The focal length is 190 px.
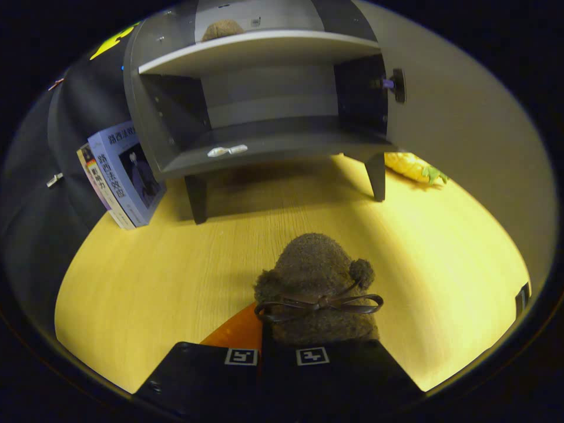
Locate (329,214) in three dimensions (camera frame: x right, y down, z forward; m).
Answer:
(0.078, 0.005, 0.311)

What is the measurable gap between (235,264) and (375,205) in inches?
10.18

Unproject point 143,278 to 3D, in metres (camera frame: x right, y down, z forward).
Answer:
(-0.217, 0.117, 0.227)

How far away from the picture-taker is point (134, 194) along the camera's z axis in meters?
0.317

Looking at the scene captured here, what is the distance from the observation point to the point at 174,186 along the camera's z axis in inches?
18.32

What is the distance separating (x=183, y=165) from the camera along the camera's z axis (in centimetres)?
24.8

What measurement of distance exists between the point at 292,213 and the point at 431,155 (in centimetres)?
23.8

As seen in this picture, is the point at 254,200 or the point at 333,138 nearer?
the point at 333,138

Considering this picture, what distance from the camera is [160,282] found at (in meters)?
0.222

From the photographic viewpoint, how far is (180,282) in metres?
0.222

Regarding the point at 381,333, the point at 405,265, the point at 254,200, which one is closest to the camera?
the point at 381,333

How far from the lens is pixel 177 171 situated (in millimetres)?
249

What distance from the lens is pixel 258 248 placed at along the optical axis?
10.42 inches

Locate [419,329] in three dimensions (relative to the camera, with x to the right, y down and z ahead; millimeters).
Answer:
(156, 149, 131)

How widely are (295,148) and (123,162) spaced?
34.3 centimetres

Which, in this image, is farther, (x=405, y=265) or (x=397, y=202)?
(x=397, y=202)

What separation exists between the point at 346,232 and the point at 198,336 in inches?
10.07

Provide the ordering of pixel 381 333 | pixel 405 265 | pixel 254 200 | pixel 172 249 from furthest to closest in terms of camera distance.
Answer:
1. pixel 254 200
2. pixel 172 249
3. pixel 405 265
4. pixel 381 333

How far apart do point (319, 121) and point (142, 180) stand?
0.428 metres

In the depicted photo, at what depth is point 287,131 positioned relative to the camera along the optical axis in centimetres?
32.4

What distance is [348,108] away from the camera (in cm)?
37.8

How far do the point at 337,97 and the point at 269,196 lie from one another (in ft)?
1.231

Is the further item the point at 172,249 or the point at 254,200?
the point at 254,200
